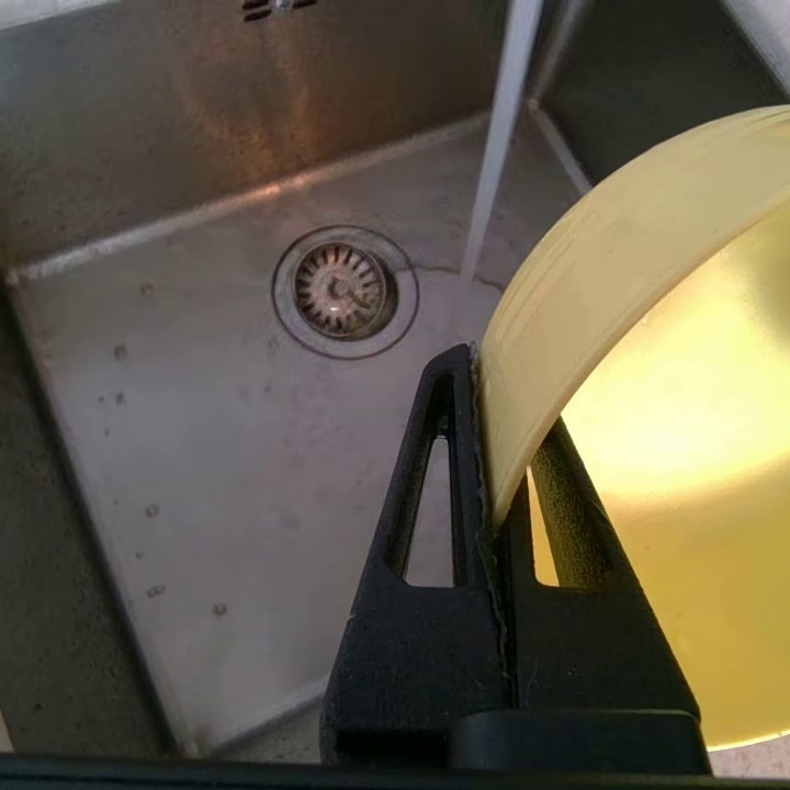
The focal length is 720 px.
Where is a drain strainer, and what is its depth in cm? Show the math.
Location: (342, 281)
Opposite edges: (273, 292), (417, 292)
Size in pixels = 417 - 273 = 144 px
Physical size ≈ 11.2 cm
Distance from the camera = focal length * physical size / size in pixels = 720 * 11.2 / 144 = 56.0 cm
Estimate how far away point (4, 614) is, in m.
0.311
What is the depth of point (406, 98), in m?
0.551
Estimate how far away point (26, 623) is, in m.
0.329
